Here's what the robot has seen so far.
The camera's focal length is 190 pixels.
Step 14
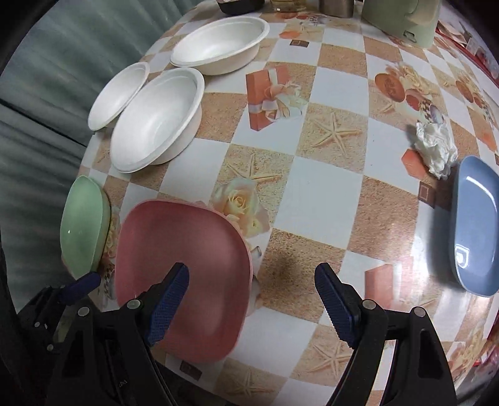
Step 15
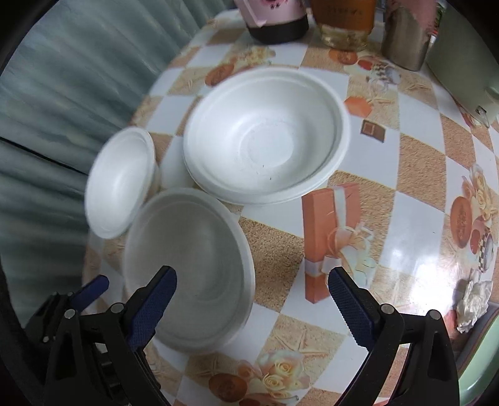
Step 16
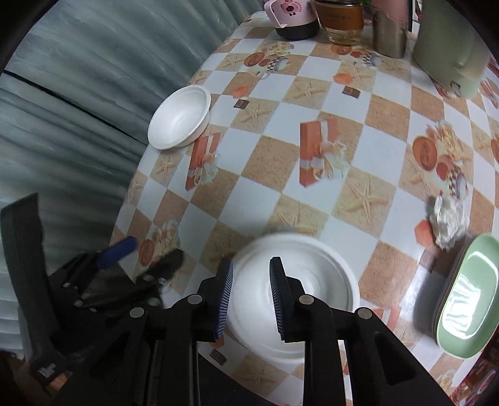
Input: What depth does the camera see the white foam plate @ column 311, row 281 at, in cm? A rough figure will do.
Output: 18
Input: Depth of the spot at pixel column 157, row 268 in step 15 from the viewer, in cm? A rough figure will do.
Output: 17
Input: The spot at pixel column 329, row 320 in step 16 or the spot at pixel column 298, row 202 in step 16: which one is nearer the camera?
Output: spot at pixel column 329, row 320 in step 16
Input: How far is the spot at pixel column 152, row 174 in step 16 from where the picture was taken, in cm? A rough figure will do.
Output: 33
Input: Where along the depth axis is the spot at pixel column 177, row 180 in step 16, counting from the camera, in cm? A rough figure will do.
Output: 30
